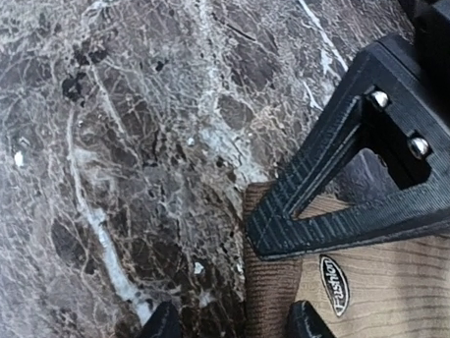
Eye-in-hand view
- Robot self-check: advance 6 cm in gripper direction; still short of the tan sock?
= No
- To center the gripper on the oval badge, go left or right?
= right
- Sideways adjustment for the tan sock (cm)? Leave out the unit. Positive means right.
= 10.1
- Forward distance along the tool axis, fingertips to the oval badge (cm)? Leave out the unit.
= 2.8
